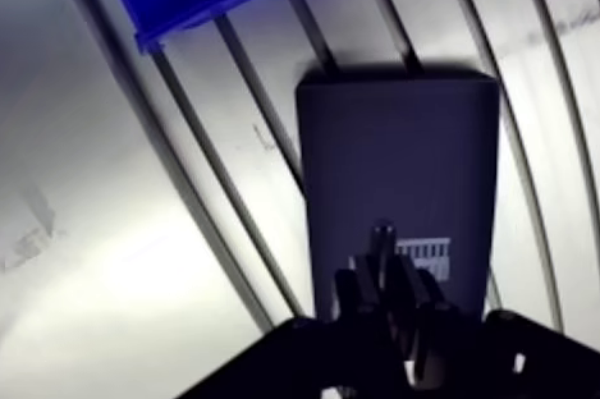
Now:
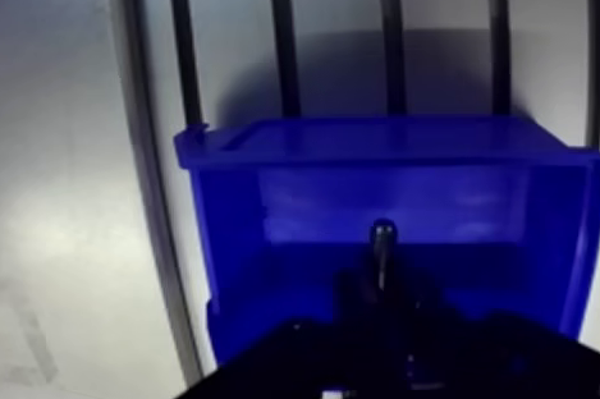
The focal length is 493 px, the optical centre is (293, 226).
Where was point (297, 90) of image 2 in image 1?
out of view
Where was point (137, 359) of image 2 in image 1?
[111, 150]
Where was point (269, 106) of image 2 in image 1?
out of view
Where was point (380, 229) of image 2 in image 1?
moved
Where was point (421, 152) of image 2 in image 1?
out of view
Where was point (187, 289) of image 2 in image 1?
[131, 62]
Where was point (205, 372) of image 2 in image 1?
[172, 141]
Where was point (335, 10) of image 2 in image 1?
out of view
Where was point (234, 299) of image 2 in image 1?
[151, 13]
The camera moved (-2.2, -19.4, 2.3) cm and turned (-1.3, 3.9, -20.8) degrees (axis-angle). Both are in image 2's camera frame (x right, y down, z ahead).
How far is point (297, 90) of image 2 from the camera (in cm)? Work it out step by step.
In image 1: out of view, so can't triangulate
Depth by eye ≈ 23.1 cm
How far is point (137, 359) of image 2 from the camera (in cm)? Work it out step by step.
In image 1: (111, 150)
Lens distortion: too large to triangulate
Depth by eye ≈ 29.7 cm
